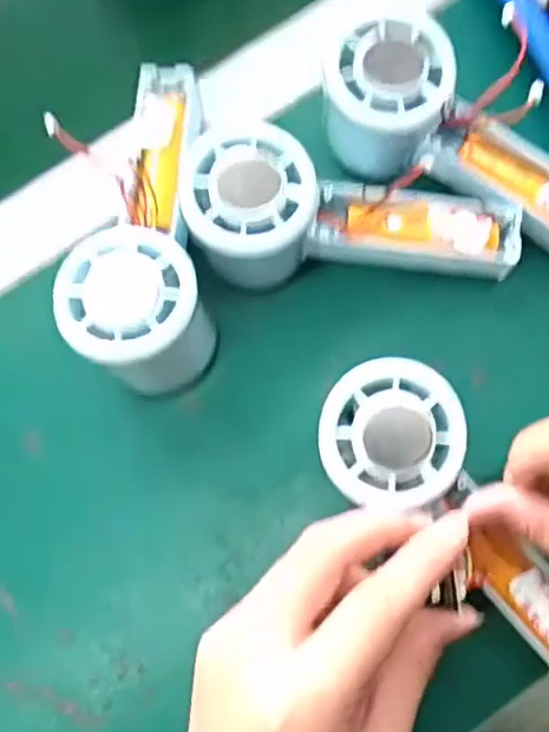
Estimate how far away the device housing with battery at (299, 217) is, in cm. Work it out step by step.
Endpoints: (180, 209), (519, 209)
Real size: about 15.3 cm
Size in the image = 519 - 180 = 339 px
Focal length: about 710 px
Distance from the camera = focal length * real size / size in the image = 710 * 15.3 / 339 = 32.0 cm
